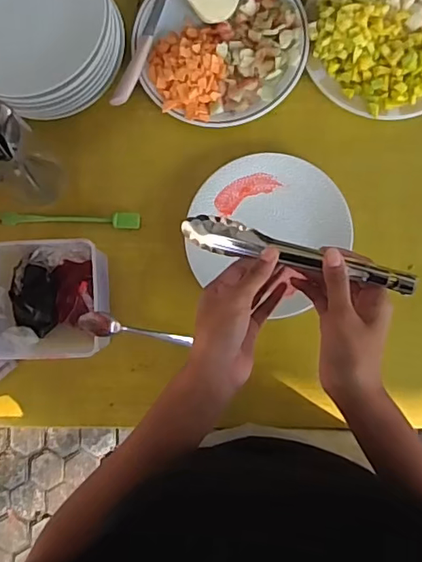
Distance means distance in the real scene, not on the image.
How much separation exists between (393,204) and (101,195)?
1.247ft

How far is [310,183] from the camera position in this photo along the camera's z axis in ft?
2.140

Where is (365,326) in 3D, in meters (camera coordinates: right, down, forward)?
(0.126, 0.037, 0.423)

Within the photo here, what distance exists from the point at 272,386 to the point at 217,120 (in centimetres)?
34.8

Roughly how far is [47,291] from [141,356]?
0.142 m

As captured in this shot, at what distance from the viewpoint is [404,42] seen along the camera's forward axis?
643 millimetres

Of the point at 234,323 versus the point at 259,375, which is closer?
the point at 234,323

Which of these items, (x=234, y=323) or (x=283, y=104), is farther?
(x=283, y=104)

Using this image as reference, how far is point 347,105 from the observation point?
0.668 meters

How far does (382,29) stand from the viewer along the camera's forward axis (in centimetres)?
64.6

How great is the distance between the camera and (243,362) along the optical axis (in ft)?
1.437

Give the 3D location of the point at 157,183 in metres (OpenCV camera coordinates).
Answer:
(-0.071, -0.128, 0.680)

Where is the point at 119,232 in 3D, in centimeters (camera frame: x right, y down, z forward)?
(-11.9, -6.4, 67.5)

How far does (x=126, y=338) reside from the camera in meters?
0.661

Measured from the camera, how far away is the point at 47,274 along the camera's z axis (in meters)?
0.638

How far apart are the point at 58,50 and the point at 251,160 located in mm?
276

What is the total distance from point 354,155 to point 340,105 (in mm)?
66

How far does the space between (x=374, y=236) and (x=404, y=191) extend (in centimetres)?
7.1

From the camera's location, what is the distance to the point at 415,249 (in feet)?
2.177

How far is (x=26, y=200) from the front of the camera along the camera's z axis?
0.675 meters

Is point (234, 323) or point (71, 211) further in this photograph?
point (71, 211)
